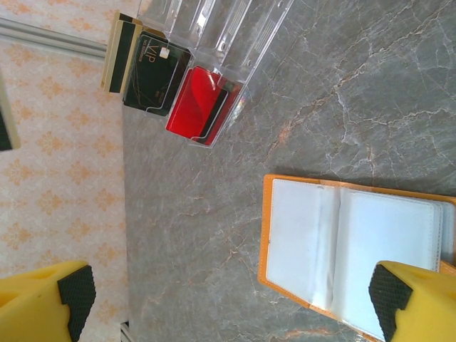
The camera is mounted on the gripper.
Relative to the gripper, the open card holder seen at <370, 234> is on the right.
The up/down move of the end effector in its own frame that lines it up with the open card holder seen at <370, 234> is 45 millimetres down.
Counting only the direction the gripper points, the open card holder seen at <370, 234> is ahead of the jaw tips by 75 millimetres.
